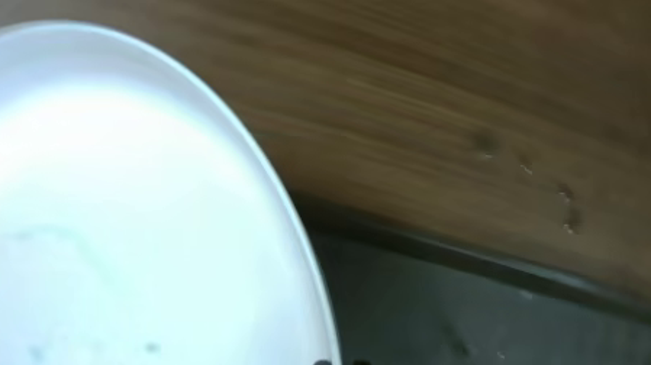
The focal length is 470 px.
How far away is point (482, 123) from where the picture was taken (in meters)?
0.26

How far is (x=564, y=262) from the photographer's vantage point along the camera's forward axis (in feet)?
0.86

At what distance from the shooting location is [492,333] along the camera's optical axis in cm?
25.0

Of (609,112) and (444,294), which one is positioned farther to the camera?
(609,112)

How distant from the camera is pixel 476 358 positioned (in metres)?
0.25

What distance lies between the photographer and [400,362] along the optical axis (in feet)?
0.79

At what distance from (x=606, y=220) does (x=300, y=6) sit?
0.696ft

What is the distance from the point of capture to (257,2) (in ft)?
0.80

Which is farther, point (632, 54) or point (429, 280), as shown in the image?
point (632, 54)

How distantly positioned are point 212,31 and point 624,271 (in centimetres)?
26.7

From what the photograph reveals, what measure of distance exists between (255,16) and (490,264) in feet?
0.59

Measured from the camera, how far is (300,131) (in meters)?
0.24

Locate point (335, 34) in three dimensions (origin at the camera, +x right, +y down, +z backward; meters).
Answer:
(0.006, -0.077, -0.250)

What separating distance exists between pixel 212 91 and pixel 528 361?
0.22m

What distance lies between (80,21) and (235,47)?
0.07 metres

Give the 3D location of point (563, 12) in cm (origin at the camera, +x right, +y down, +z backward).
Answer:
(13.9, -9.9, -27.4)

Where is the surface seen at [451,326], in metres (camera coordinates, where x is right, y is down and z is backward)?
(0.068, 0.078, -0.246)

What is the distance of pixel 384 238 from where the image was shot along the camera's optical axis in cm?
24.4

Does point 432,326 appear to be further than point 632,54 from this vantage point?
No

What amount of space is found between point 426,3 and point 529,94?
3.06 inches

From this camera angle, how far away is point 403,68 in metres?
0.26
